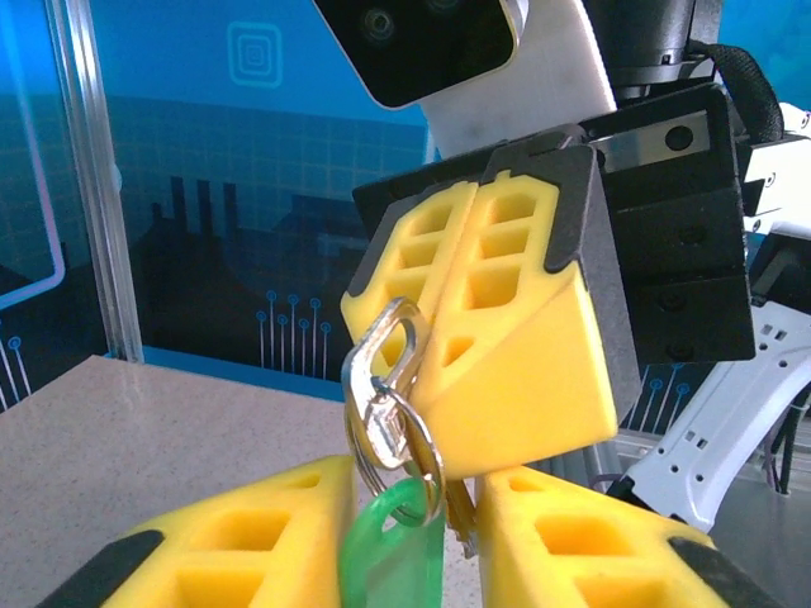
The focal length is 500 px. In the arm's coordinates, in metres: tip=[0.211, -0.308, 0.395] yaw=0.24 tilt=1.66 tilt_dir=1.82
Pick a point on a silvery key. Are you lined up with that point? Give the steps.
Silvery key: pixel (383, 428)
Spot straight below the gripper: (412, 484)
Gap right in the picture ≈ -0.007 m
Gap up in the picture ≈ -0.015 m (measured in the arm's xy plane; from this camera angle, the point appears above the landing spot)
Picture right, in the arm's axes = (cos(yaw), sin(yaw)) = (cos(0.24), sin(0.24)) = (0.971, 0.238)
Picture up, in the arm's axes = (-sin(yaw), cos(yaw)) = (-0.238, 0.971)
Move = gap right * picture right + gap up * picture up = -0.007 * (0.971, 0.238) + (-0.015) * (-0.238, 0.971) = (-0.003, -0.016) m
Goal = tip + move = (0.211, -0.308) + (-0.003, -0.016) = (0.208, -0.324) m
Distance to move = sqrt((-0.003)^2 + (-0.016)^2) = 0.016 m
Lined up (within 0.02 m)? 0.016 < 0.02, so yes
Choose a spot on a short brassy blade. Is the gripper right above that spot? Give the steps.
Short brassy blade: pixel (464, 517)
Spot straight below the gripper: (412, 484)
Gap right in the picture ≈ 0.009 m
Gap up in the picture ≈ -0.005 m
Picture right, in the arm's axes = (cos(yaw), sin(yaw)) = (cos(0.24), sin(0.24)) = (0.971, 0.238)
Picture up, in the arm's axes = (-sin(yaw), cos(yaw)) = (-0.238, 0.971)
Move = gap right * picture right + gap up * picture up = 0.009 * (0.971, 0.238) + (-0.005) * (-0.238, 0.971) = (0.010, -0.003) m
Goal = tip + move = (0.211, -0.308) + (0.010, -0.003) = (0.221, -0.311) m
Distance to move = sqrt(0.010^2 + (-0.003)^2) = 0.010 m
Lined up (within 0.02 m)? 0.010 < 0.02, so yes
